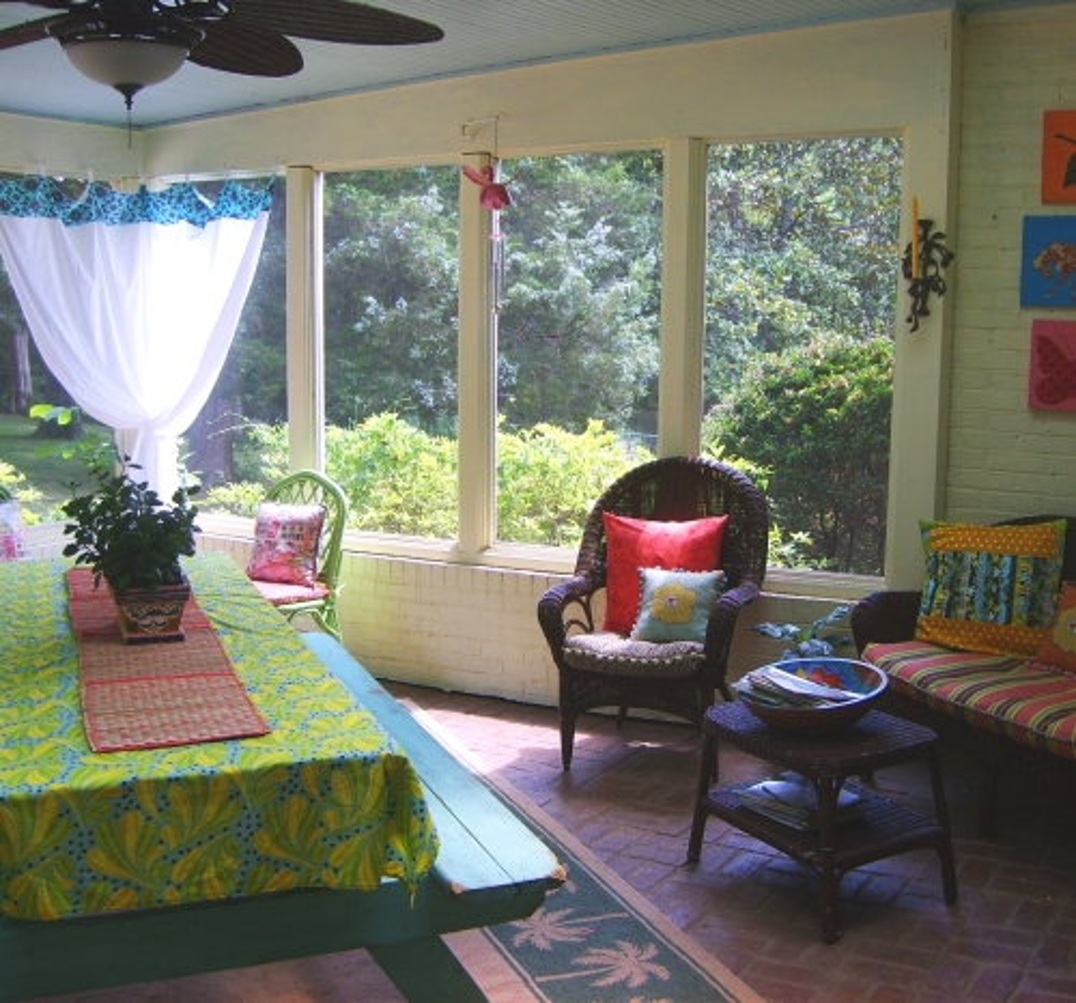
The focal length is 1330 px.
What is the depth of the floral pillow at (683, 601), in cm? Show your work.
Edges: (640, 580), (724, 580)
Actual size ~ 28.2 cm
Size in pixels = 724 - 640 = 84 px
Depth = focal length * actual size / size in pixels = 1330 * 28.2 / 84 = 446.5 cm
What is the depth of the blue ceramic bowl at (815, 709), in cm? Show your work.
Edges: (732, 686), (887, 686)
Actual size ~ 39.7 cm
Size in pixels = 887 - 732 = 155 px
Depth = focal length * actual size / size in pixels = 1330 * 39.7 / 155 = 340.7 cm
